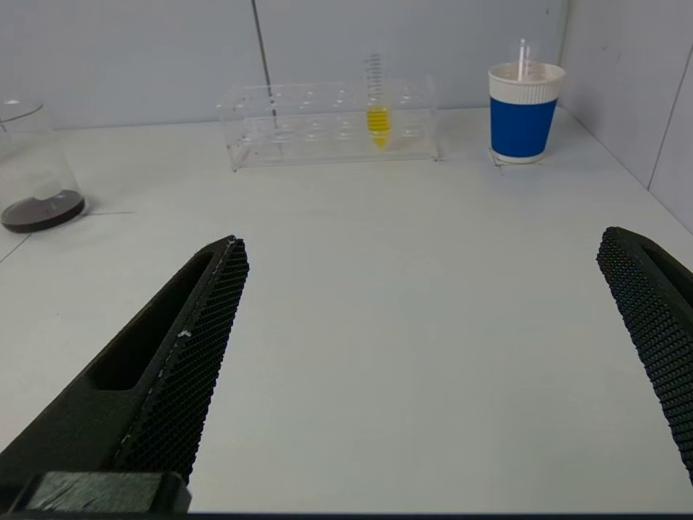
The camera is separated from the yellow tube seen at 377,118 by 52 cm.
The depth of pixel 563,73 exceeds that of pixel 329,315 by 13 cm.
The segment joining the yellow tube seen at 377,118 and pixel 329,315 has a length of 27 cm.
The photo places pixel 424,172 at a depth of 50 cm.
Seen from the camera, pixel 73,300 lies at a depth of 38 cm.
